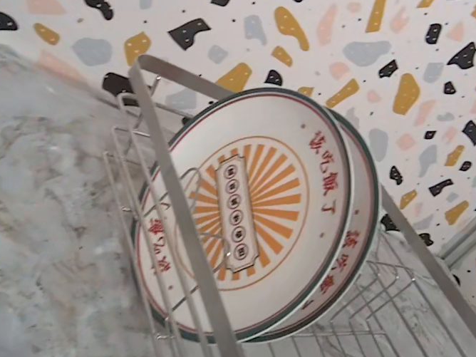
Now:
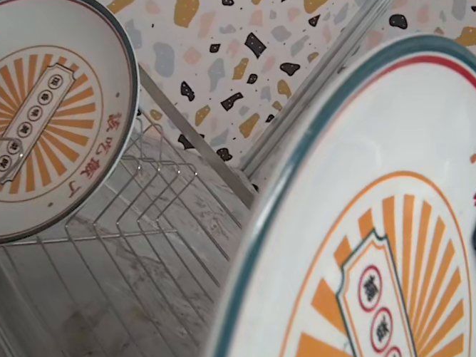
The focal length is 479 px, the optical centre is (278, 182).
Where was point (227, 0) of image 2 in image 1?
[449, 89]
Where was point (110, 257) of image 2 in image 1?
[318, 352]
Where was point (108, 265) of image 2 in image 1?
out of view
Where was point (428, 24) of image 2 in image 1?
out of view
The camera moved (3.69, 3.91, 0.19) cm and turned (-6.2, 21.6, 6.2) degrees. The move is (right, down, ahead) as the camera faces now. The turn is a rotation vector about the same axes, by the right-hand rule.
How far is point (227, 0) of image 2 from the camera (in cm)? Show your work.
In image 1: (449, 89)
Lens distortion: small, but non-square pixels can throw off triangulation
Estimated depth ~ 72.6 cm
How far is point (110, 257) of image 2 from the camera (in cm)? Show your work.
In image 1: (318, 352)
Lens distortion: small, but non-square pixels can throw off triangulation
Estimated depth ~ 45.0 cm
